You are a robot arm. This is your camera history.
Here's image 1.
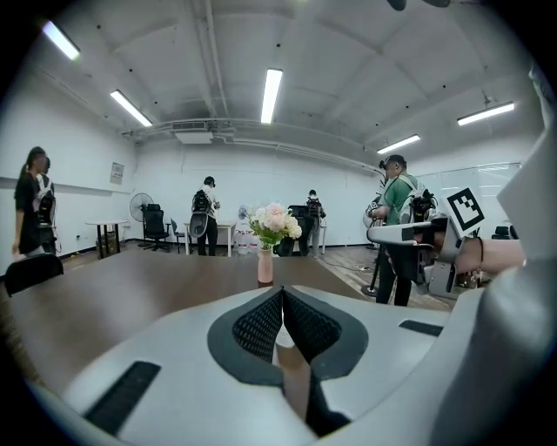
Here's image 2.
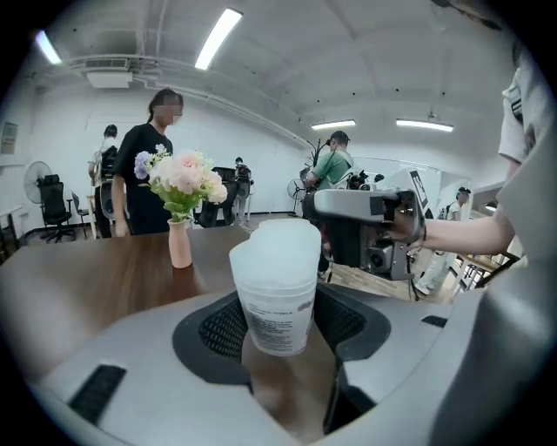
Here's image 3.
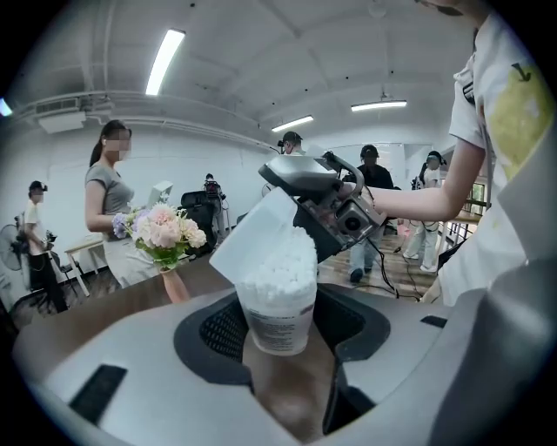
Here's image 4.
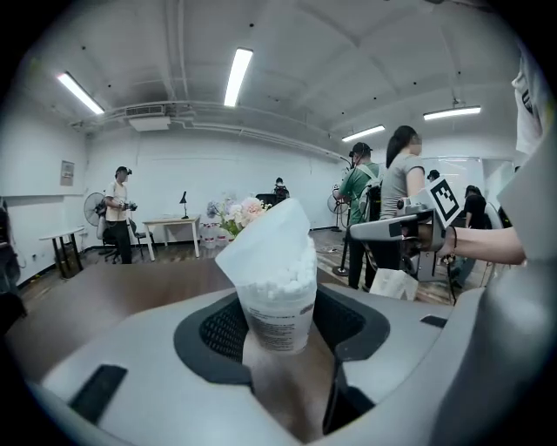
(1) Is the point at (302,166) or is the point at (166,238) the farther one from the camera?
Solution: the point at (302,166)
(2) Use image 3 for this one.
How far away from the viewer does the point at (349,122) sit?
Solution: about 3.09 m
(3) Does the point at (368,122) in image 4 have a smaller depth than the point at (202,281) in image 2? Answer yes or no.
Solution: no
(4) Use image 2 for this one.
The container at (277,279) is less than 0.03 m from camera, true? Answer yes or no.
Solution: no
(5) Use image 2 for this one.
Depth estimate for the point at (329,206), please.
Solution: about 0.11 m
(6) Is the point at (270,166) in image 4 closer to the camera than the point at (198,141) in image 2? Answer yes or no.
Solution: no
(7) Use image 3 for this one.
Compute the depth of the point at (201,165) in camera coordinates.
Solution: about 2.83 m
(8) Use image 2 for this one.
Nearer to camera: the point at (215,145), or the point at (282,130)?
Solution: the point at (215,145)
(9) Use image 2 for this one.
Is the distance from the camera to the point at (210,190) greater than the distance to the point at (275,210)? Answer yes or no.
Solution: no
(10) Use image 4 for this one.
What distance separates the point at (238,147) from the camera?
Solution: about 2.94 m
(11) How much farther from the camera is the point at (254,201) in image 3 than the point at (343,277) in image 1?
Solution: 2.48 m
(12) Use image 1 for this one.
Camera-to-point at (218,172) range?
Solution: about 3.03 m
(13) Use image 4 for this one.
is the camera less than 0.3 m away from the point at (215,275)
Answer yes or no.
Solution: no
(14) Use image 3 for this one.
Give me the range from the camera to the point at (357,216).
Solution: about 0.13 m
